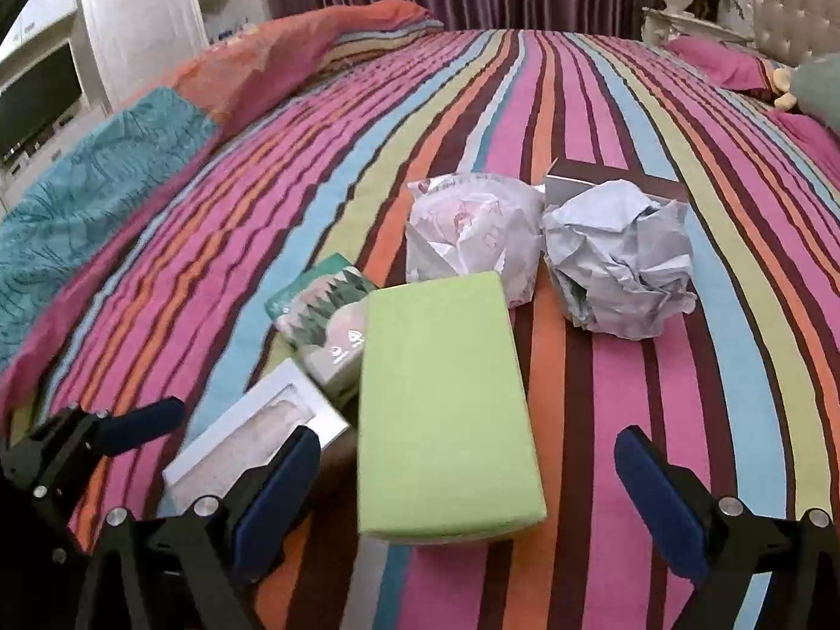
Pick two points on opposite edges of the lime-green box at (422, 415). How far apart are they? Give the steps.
True size ~ 4.8 cm
Opposite edges: (356, 426), (526, 399)
Size in the image = sqrt((526 - 356)**2 + (426 - 399)**2) = 172 px
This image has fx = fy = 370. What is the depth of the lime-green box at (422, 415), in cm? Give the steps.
Depth = focal length * true size / size in the image = 370 * 4.8 / 172 = 10.3 cm
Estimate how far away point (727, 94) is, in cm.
47.6
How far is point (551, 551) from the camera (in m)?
0.114
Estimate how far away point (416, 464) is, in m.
0.089
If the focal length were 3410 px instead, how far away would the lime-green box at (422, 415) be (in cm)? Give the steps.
Depth = focal length * true size / size in the image = 3410 * 4.8 / 172 = 95.2 cm
